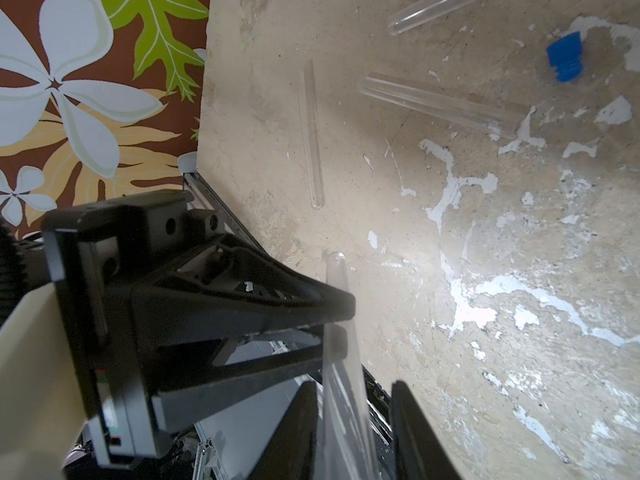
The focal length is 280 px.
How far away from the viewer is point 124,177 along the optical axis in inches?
23.24

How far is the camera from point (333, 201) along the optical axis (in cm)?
31.7

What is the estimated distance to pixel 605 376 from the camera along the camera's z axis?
15.5 centimetres

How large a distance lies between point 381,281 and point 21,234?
0.62 metres

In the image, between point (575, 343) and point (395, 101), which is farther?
point (395, 101)

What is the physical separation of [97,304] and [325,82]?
0.28 m

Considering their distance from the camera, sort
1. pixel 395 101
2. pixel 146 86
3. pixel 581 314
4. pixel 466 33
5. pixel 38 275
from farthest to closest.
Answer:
pixel 146 86 → pixel 395 101 → pixel 466 33 → pixel 581 314 → pixel 38 275

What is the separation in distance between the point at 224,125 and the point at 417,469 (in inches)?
20.42

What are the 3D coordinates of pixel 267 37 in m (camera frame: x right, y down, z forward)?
(-0.065, -0.244, 0.372)

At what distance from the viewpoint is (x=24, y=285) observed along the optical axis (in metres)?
0.12

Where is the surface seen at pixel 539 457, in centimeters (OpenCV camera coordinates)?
(15.9, 14.6, 18.8)

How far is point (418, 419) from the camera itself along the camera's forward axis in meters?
0.07

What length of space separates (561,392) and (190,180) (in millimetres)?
670

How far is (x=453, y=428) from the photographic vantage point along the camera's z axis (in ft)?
0.78

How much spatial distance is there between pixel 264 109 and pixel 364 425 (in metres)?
0.39

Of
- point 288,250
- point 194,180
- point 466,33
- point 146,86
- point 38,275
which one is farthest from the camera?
point 194,180

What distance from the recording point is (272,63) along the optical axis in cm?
37.1

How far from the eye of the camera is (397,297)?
0.27 m

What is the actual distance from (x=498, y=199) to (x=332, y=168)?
17.3cm

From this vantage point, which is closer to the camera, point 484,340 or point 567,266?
point 567,266

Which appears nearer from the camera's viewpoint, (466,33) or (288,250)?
(466,33)

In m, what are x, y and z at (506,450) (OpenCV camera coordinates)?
(0.146, 0.152, 0.206)

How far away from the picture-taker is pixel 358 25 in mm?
263
